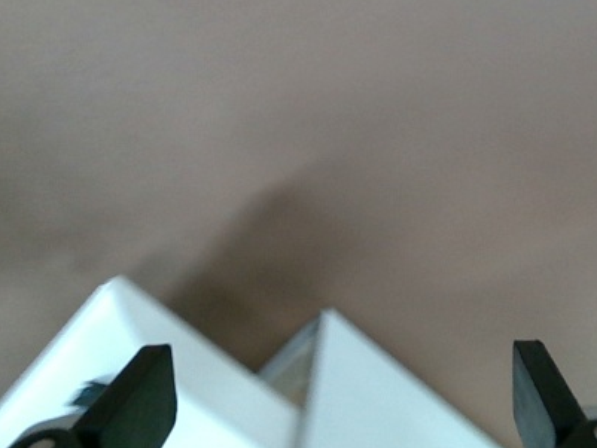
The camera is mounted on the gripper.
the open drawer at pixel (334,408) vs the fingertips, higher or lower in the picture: Lower.
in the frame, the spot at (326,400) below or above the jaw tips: Below.
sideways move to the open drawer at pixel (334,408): Left: 2.4 cm.
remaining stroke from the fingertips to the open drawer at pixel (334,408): 26.9 cm.
